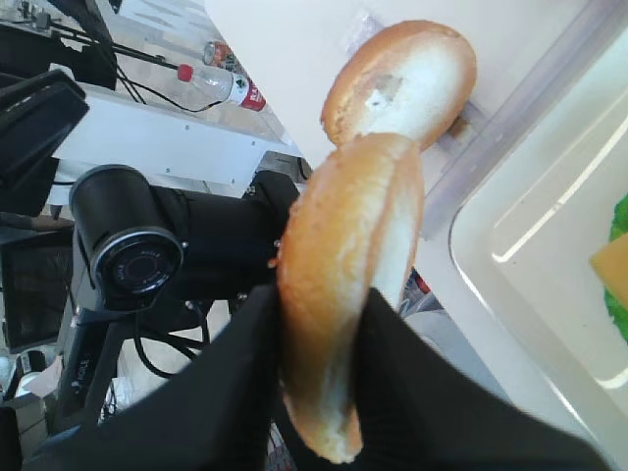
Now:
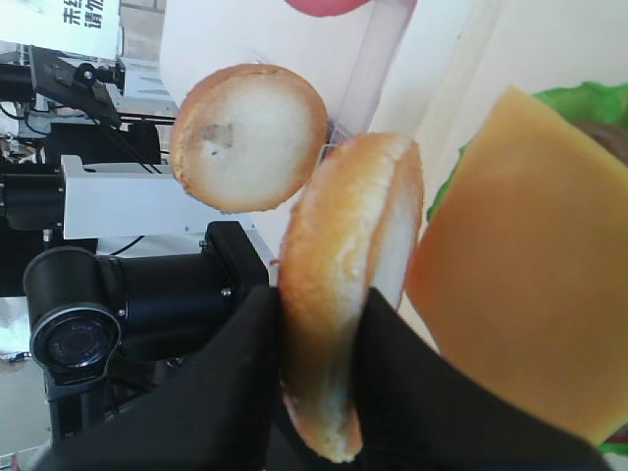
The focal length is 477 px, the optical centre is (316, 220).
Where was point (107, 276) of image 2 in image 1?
[169, 205]
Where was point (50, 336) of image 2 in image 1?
[117, 257]
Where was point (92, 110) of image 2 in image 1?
[85, 22]
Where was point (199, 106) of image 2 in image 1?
[385, 53]
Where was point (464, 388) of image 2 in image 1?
on the gripper
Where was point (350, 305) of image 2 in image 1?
moved
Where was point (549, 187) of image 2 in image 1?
out of view
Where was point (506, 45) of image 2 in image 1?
out of view
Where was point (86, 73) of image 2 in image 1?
out of view
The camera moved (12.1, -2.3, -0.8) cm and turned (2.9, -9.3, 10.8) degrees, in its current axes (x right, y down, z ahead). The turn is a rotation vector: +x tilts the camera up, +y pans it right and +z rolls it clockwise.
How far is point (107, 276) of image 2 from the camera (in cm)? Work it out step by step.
In image 1: (169, 205)
Lens distortion: small
Corrected for the turn = (169, 205) rotated by (-2.9, 9.3, -10.8) degrees = (252, 249)
Shift in x = 252 - 107 = 145 px
Pixels from centre = 252 - 316 = -64 px
Depth = (focal length * move right - pixels from centre * move ahead) / shift = (477 * 12.1 - (-64) * (-0.8)) / 145 = (5771.7 - 51.2) / 145 = 5720.5 / 145 = 39.5 cm
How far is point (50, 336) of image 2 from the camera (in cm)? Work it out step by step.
In image 1: (117, 257)
Lens distortion: small
Corrected for the turn = (117, 257) rotated by (-2.9, 9.3, -10.8) degrees = (213, 307)
Shift in x = 213 - 50 = 163 px
Pixels from centre = 213 - 316 = -103 px
Depth = (focal length * move right - pixels from centre * move ahead) / shift = (477 * 12.1 - (-103) * (-0.8)) / 163 = (5771.7 - 82.4) / 163 = 5689.3 / 163 = 34.9 cm
